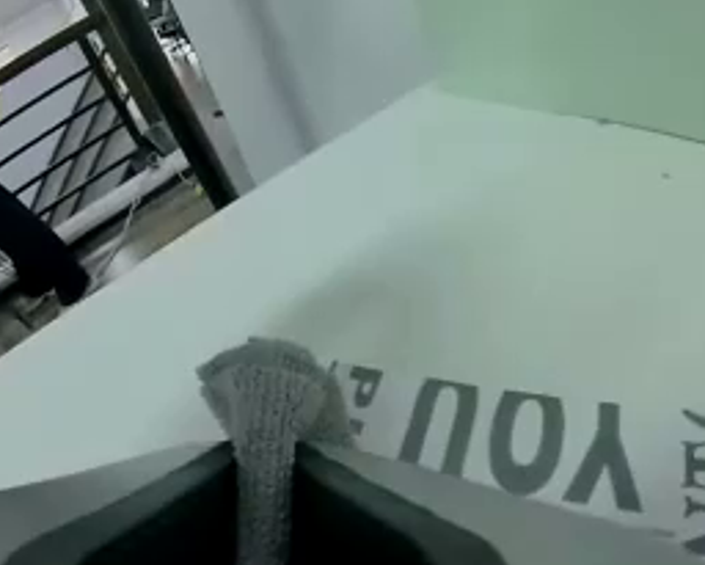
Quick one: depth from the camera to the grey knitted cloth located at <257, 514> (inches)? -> The depth is 3.7 inches.
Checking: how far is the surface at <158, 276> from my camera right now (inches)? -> The surface at <158, 276> sits about 10.0 inches away.
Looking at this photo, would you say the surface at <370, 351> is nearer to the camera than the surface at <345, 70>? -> yes
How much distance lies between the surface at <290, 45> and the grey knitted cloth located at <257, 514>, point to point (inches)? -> About 26.6 inches.
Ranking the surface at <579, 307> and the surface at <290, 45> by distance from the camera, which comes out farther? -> the surface at <290, 45>
